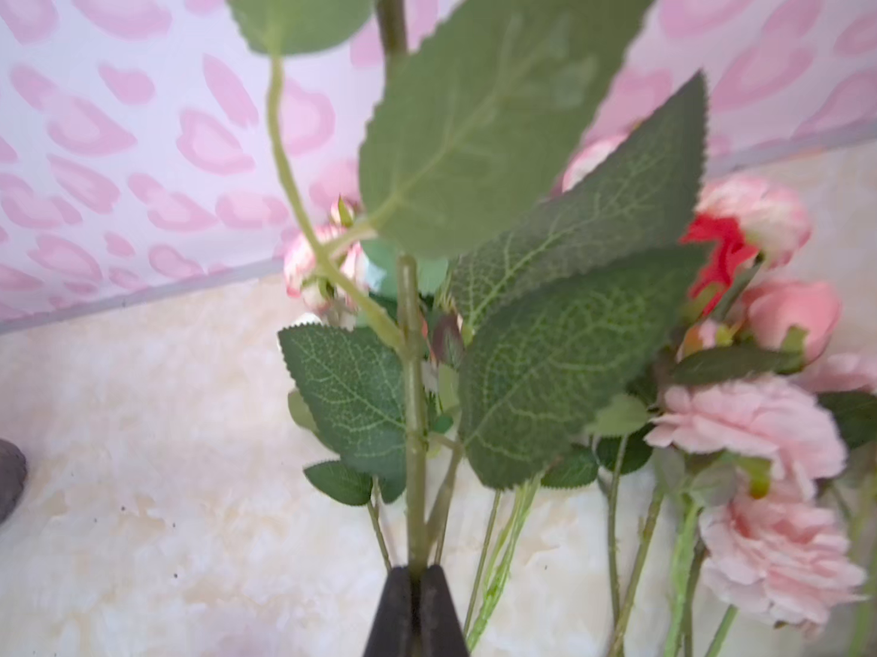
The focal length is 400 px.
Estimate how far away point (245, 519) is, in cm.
34.1
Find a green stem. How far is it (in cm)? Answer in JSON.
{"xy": [728, 617], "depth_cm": 21.8}
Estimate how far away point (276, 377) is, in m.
0.391
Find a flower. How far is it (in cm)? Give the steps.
Position in the image: (760, 417)
Edge pixels: (744, 455), (771, 375)
Size in pixels = sqrt((771 - 744)**2 + (455 - 375)**2) = 84 px
Actual size ~ 3.8 cm
Depth = focal length * actual size / size in pixels = 400 * 3.8 / 84 = 18.1 cm
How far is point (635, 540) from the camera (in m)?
0.259
